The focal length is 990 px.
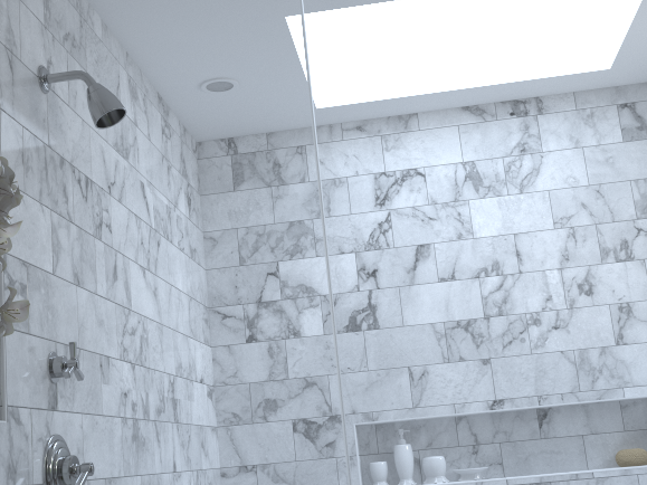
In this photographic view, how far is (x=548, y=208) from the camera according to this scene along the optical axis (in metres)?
6.32

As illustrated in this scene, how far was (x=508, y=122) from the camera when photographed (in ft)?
21.9

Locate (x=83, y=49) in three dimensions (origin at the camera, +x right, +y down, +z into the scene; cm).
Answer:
(-152, -122, 620)

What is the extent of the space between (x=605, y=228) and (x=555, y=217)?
30 centimetres

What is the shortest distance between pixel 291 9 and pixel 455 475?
9.97 ft

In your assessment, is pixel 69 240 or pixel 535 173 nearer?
pixel 69 240

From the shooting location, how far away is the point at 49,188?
5.53 m

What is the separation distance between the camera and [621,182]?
249 inches

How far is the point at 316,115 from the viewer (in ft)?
22.6

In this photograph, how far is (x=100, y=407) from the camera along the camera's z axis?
505 centimetres

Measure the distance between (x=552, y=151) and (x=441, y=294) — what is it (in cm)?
124

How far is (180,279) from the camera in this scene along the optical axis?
6.22 m

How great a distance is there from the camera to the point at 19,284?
5.10 m

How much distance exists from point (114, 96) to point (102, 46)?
0.82 m

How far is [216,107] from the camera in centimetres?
684

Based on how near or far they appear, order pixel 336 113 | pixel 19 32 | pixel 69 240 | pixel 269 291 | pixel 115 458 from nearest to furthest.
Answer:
pixel 115 458, pixel 69 240, pixel 19 32, pixel 269 291, pixel 336 113

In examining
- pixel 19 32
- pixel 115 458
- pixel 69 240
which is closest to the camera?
pixel 115 458

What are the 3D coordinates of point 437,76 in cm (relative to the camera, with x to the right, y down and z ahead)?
(77, -113, 675)

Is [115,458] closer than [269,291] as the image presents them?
Yes

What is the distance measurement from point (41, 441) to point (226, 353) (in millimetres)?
1777

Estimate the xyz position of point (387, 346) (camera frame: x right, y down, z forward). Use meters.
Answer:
(0.39, 0.63, 6.06)

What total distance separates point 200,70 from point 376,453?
2758 mm

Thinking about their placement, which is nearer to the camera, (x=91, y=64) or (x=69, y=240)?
(x=69, y=240)
